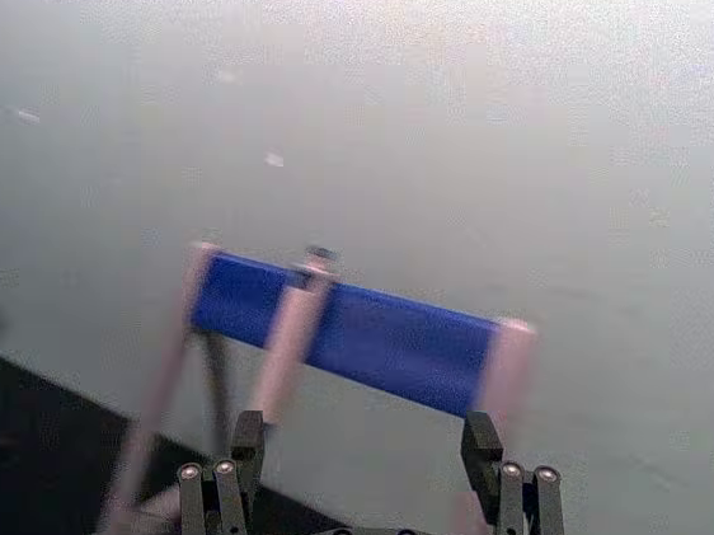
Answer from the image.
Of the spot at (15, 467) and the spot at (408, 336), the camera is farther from the spot at (15, 467).
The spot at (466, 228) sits 45.8cm from the camera.
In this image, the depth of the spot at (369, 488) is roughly 51.7cm.
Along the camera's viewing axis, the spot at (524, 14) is 42.7cm out.
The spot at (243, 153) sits 55.7cm from the camera.
